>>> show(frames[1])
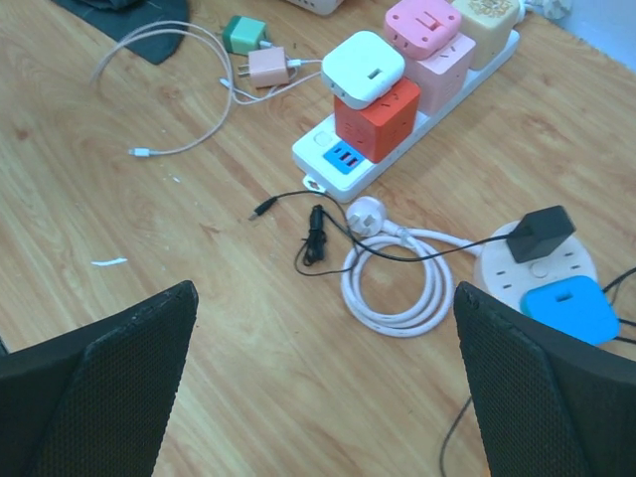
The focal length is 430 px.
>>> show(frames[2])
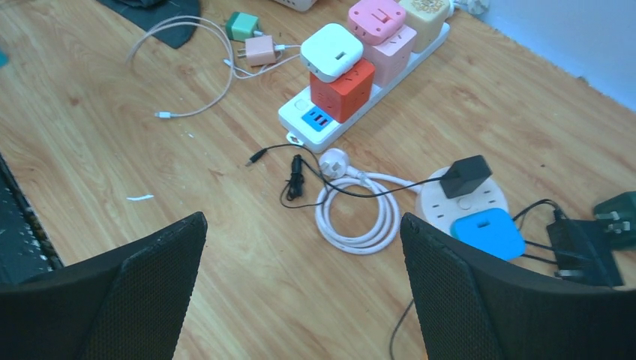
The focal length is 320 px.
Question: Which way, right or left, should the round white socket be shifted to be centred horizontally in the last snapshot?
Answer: left

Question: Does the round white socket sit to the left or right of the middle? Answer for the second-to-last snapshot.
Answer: right

